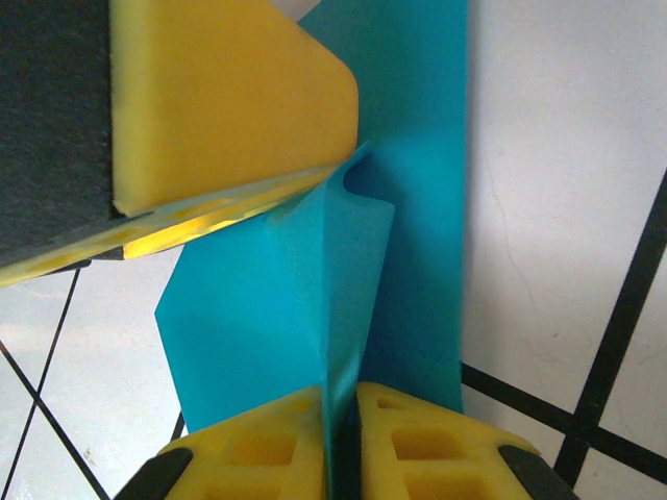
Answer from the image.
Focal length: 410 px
How far into the scene is the surface at column 583, row 26, counting from the camera? Answer: Approx. 8.4cm.
Quick one: depth of the surface at column 621, row 434? Answer: Approx. 7.0cm.
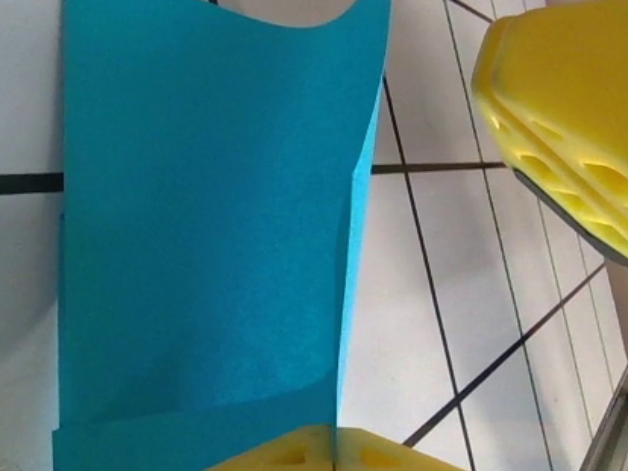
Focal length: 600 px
How far into the scene is the surface at column 417, row 285, counting from the camera? Answer: Approx. 24.3cm.
Quick one: depth of the surface at column 275, row 306? Answer: Approx. 13.8cm.
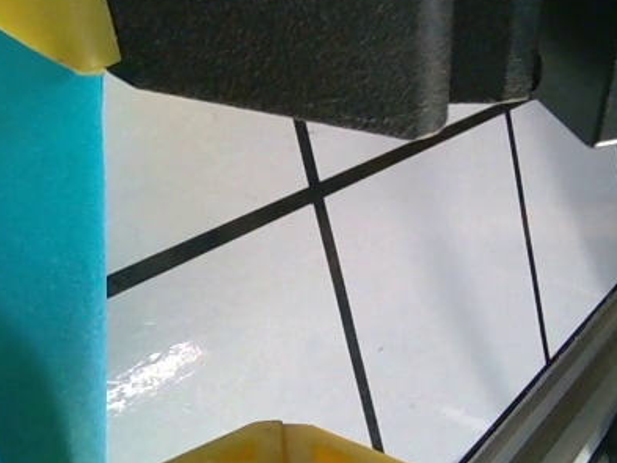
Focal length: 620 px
How far into the scene is the surface at column 503, row 305, counting from the camera? Answer: Approx. 21.7cm.
Quick one: depth of the surface at column 13, row 286? Answer: Approx. 9.8cm.
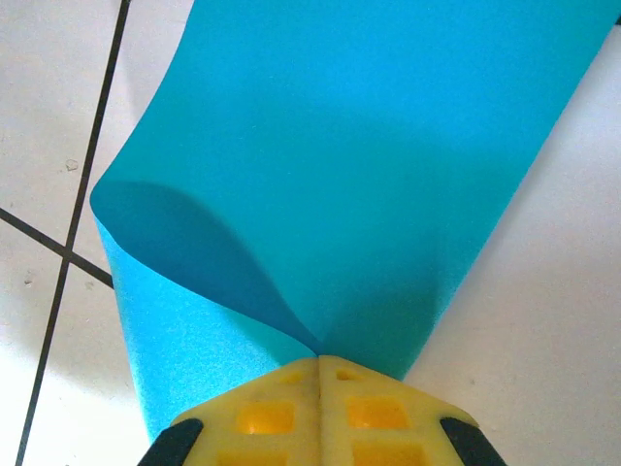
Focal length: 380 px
How far into the scene is the surface at column 170, row 342, counting from the camera? Answer: Approx. 11.1cm.
Quick one: depth of the surface at column 260, row 215? Answer: Approx. 9.9cm.
